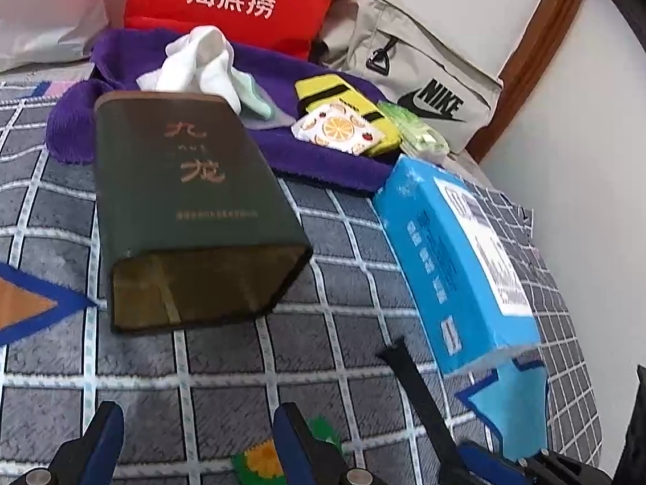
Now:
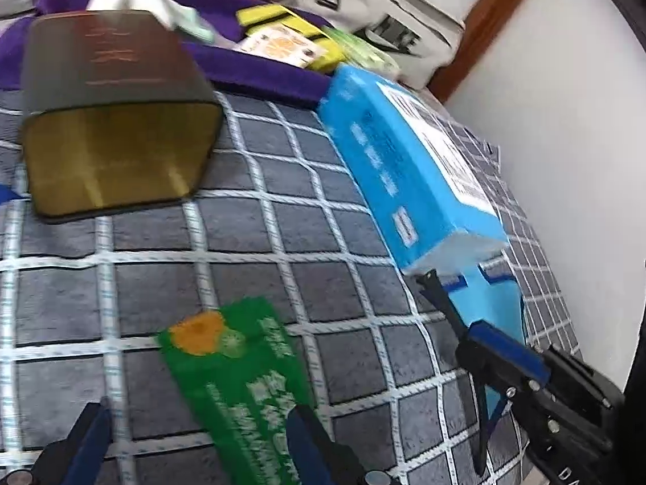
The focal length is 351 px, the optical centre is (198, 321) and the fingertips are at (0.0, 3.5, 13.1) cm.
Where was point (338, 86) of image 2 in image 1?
[397, 180]
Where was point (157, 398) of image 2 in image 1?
out of view
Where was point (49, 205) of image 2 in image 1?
[126, 319]
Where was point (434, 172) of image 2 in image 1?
[483, 284]
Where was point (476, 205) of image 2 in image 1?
[517, 313]
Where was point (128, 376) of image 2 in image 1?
out of view
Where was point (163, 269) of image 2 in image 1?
[237, 393]
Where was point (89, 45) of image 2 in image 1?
[170, 151]
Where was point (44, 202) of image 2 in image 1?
[121, 315]
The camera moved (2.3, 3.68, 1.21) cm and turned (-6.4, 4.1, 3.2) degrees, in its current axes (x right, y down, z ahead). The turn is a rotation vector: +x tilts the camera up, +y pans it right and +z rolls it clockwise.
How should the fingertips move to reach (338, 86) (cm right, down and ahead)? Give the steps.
In image 1: (397, 180)
Lens distortion: too large to triangulate
Estimated depth ≈ 20.3 cm
Right of the camera ≈ 10.5 cm
Down from the camera ≈ -17.5 cm
Offset = (right, down, depth) - fingertips = (10.5, -17.5, 20.3) - (0.0, 3.5, 13.1) = (10.5, -21.0, 7.2) cm
If I closed now, would that point be between the fingertips? no
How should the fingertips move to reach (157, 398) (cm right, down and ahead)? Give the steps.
In image 1: out of view, so can't triangulate
Estimated depth ≈ 12.8 cm
Right of the camera = (x - centre x) × depth / focal length = (157 - 198) × 12.8 / 351 = -1.5 cm
Down from the camera = (y - centre y) × depth / focal length = (398 - 321) × 12.8 / 351 = 2.8 cm
Offset = (right, down, depth) - fingertips = (-1.5, 2.8, 12.8) - (0.0, 3.5, 13.1) = (-1.5, -0.7, -0.3) cm
If I closed now, would that point be between the fingertips? yes
